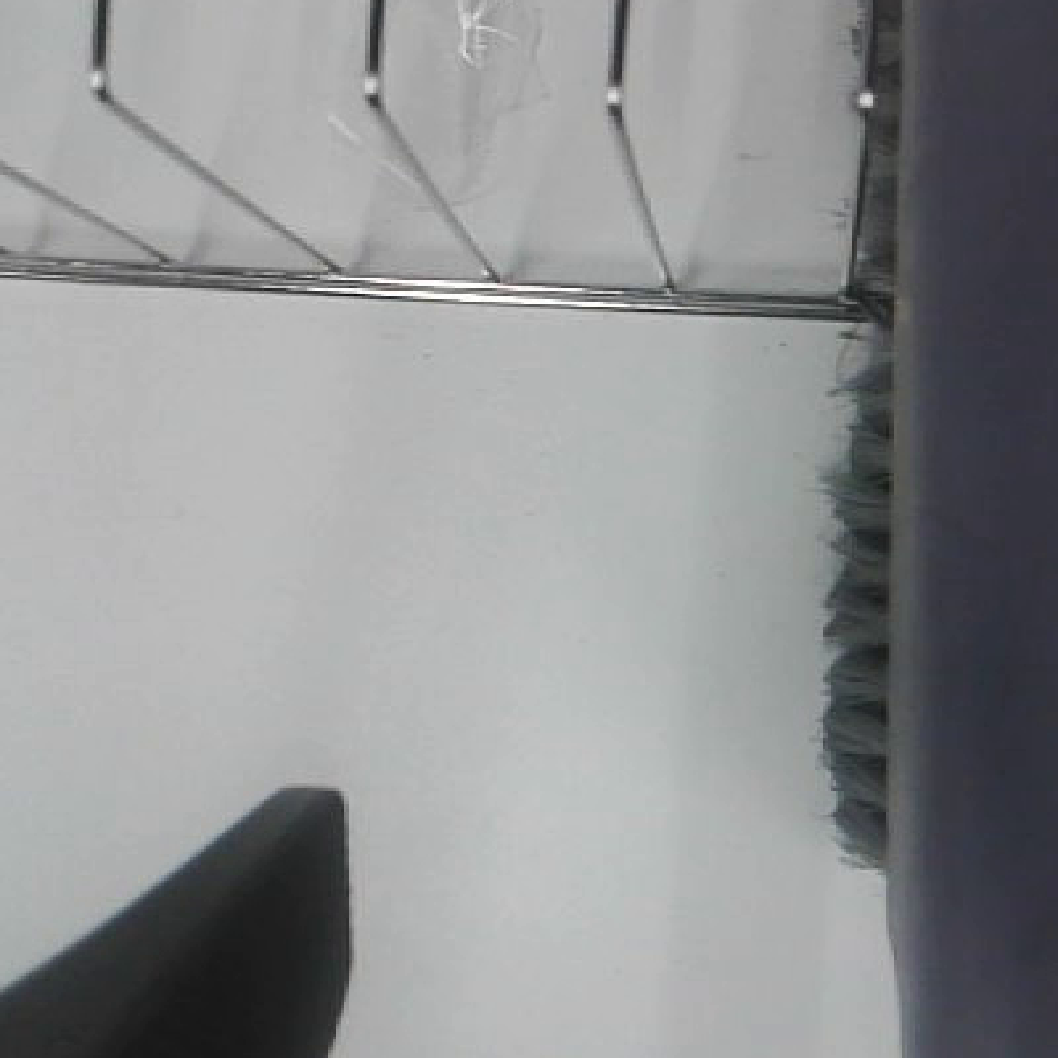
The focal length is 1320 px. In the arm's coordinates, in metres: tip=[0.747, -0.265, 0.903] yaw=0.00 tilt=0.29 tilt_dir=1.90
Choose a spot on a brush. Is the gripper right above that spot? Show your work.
Brush: at (1001, 583)
Spot straight below the gripper: (767, 595)
Gap right in the image ≈ 0.037 m
Gap up in the image ≈ 0.017 m
Image right, in the arm's axes = (cos(yaw), sin(yaw)) = (cos(0.00), sin(0.00)) = (1.000, 0.000)
Image up, in the arm's axes = (-sin(yaw), cos(yaw)) = (0.000, 1.000)
Move = gap right * image right + gap up * image up = 0.037 * (1.000, 0.000) + 0.017 * (0.000, 1.000) = (0.037, 0.017) m
Target = tip + move = (0.747, -0.265) + (0.037, 0.017) = (0.784, -0.248) m
Length of the move = sqrt(0.037^2 + 0.017^2) = 0.041 m
Lined up (within 0.02 m)? 0.041 >= 0.02, so no
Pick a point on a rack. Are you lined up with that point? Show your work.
Rack: at (368, 183)
Spot straight below the gripper: (767, 595)
Gap right in the image ≈ -0.097 m
Gap up in the image ≈ 0.096 m
Image right, in the arm's axes = (cos(yaw), sin(yaw)) = (cos(0.00), sin(0.00)) = (1.000, 0.000)
Image up, in the arm's axes = (-sin(yaw), cos(yaw)) = (0.000, 1.000)
Move = gap right * image right + gap up * image up = -0.097 * (1.000, 0.000) + 0.096 * (0.000, 1.000) = (-0.097, 0.096) m
Target = tip + move = (0.747, -0.265) + (-0.097, 0.096) = (0.650, -0.169) m
Length of the move = sqrt((-0.097)^2 + 0.096^2) = 0.136 m
Lined up (within 0.02 m)? 0.136 >= 0.02, so no
